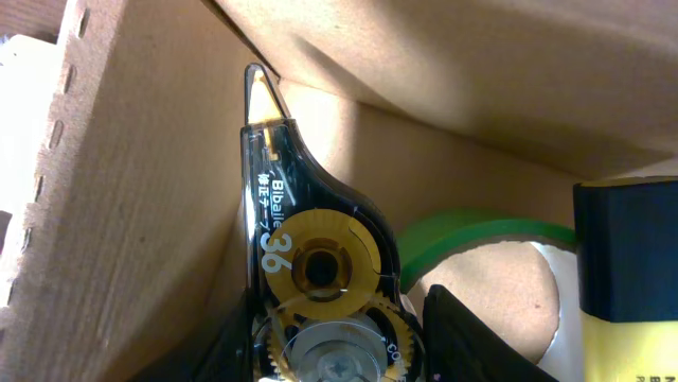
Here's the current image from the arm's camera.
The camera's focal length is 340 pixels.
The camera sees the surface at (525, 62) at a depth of 2.8 inches.
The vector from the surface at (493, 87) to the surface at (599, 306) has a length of 2.2 inches.
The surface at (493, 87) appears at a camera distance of 3.4 inches.
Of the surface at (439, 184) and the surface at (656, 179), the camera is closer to the surface at (656, 179).
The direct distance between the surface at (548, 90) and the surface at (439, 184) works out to 2.9 inches.
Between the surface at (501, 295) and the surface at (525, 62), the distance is 4.3 inches.
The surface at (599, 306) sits 3.0 inches from the camera.
